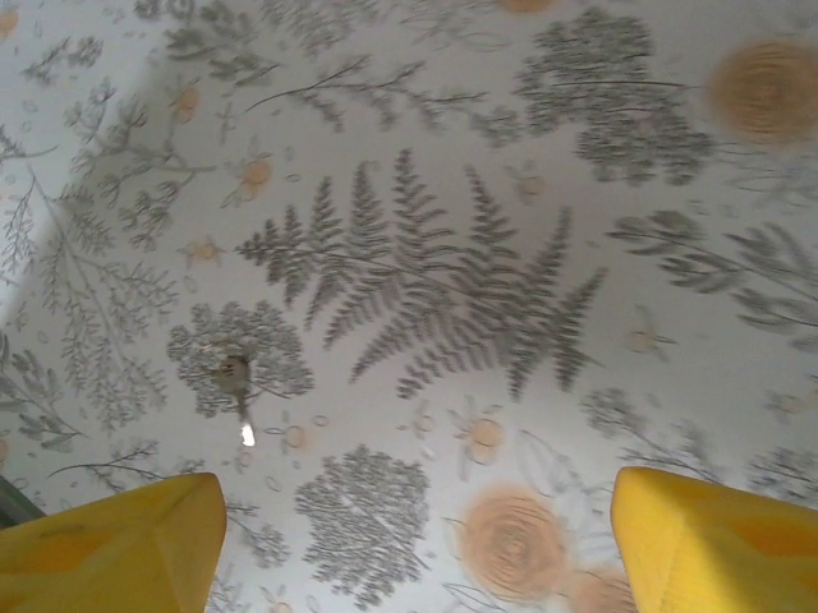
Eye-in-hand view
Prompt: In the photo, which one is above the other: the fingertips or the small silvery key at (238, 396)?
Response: the small silvery key at (238, 396)

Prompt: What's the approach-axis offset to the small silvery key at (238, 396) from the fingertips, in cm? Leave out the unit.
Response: 11.5

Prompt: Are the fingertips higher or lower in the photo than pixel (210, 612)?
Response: higher

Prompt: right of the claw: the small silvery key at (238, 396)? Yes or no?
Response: no

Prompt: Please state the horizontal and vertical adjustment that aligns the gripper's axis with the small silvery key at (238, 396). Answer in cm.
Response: left 7.8, down 5.9

